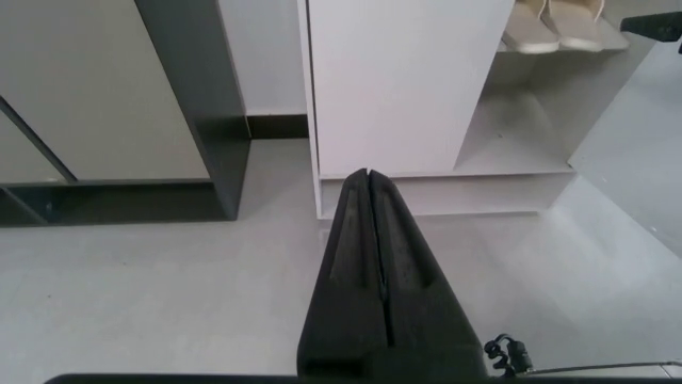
Measure the surface at <146, 228> to the surface at <643, 38>, straight line. (in inches) Number only.
Answer: 30.8
which one is more distant the surface at <643, 38> or the surface at <88, 317>
Answer: surface at <88, 317>
Report the depth value at the surface at <131, 363>. (in inches) Number only.
Answer: 19.3
Tell me the distance from the viewpoint to the surface at <146, 228>. (in inches) Number only.
Answer: 24.3
What's the distance to the surface at <469, 208> from the camera position? (in inches) Number only.
Answer: 24.1
What is the depth value of the surface at <278, 337>? (in inches) Number only.
Answer: 20.1
